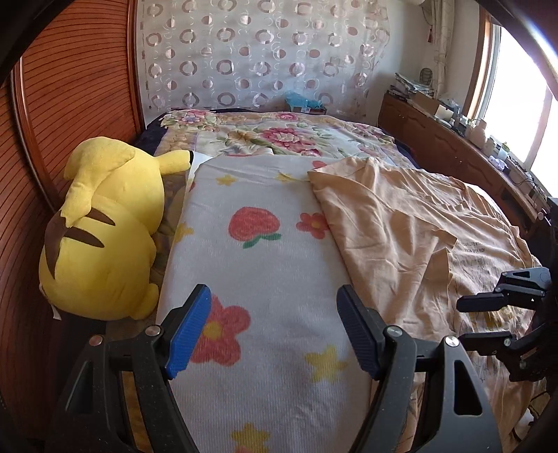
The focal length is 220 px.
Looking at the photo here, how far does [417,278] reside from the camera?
0.167 metres

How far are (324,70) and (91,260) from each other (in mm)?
2041

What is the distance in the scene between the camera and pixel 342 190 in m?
0.225

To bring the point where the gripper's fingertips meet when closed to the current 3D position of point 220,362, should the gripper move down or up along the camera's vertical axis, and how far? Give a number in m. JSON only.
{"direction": "down", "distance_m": 0.046}

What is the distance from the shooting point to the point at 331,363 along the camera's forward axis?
0.393 feet

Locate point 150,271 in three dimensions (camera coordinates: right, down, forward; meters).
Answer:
(-0.256, 0.078, 0.390)

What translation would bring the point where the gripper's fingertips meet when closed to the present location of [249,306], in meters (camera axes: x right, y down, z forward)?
(-0.017, 0.016, 0.014)

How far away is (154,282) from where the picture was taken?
0.379 metres

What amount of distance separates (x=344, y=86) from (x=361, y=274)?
204.3 cm

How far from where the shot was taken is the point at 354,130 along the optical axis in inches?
44.06

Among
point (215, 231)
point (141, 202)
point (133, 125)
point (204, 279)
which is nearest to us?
point (204, 279)

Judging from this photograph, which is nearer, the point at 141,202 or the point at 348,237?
the point at 348,237

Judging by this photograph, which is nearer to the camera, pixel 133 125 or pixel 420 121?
pixel 133 125

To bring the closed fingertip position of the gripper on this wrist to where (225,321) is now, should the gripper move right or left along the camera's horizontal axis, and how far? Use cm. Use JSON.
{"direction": "left", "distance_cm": 3.2}

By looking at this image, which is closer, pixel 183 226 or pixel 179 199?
pixel 183 226

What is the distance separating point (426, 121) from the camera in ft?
3.958

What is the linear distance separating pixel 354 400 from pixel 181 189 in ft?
1.902

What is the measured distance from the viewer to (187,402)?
0.093 meters

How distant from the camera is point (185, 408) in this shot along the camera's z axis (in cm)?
9.0

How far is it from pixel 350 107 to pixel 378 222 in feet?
6.645

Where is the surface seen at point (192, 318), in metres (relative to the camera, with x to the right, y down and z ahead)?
(-0.036, 0.037, 0.086)

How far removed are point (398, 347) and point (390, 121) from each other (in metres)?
2.232

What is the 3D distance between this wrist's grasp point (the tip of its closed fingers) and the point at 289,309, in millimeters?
26

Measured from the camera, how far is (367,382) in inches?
4.28

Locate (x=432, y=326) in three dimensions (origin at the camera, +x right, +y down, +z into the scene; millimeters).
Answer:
(137, 80, 136)

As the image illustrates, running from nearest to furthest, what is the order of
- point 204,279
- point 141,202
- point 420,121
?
point 204,279 < point 141,202 < point 420,121

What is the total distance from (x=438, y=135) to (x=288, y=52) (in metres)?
1.370
